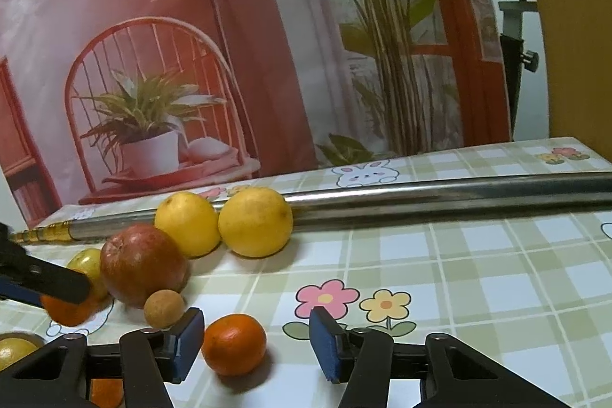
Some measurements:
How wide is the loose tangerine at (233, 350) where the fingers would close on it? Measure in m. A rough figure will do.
0.04 meters

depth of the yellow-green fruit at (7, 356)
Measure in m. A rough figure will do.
0.17 meters

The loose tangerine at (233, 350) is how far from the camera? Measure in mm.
174 millimeters

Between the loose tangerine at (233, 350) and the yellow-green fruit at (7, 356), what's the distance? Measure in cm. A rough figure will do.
15 centimeters

